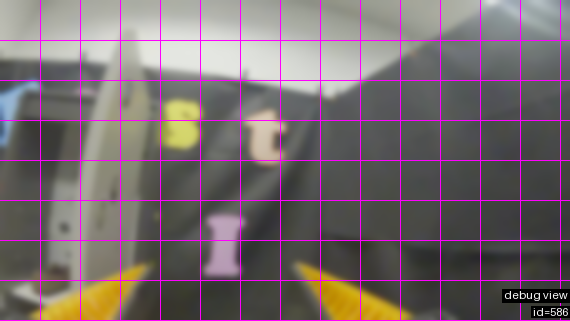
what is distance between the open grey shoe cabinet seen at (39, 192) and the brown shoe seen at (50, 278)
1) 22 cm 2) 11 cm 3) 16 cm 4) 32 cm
4) 32 cm

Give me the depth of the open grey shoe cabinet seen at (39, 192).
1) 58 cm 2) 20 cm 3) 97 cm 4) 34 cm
1) 58 cm

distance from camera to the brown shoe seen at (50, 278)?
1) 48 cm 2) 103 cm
1) 48 cm

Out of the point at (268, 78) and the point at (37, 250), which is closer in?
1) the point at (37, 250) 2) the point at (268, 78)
1) the point at (37, 250)

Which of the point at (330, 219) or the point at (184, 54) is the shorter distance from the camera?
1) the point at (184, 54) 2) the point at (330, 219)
2) the point at (330, 219)

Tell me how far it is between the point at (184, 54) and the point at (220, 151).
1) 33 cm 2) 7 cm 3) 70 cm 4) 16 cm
3) 70 cm

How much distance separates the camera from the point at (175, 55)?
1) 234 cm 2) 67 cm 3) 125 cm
3) 125 cm

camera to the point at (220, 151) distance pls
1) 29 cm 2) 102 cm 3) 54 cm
2) 102 cm

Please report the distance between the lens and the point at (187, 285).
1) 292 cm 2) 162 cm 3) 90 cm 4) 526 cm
3) 90 cm

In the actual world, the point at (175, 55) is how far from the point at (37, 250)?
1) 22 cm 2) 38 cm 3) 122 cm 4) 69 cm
3) 122 cm

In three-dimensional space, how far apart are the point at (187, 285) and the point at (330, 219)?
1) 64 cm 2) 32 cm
1) 64 cm

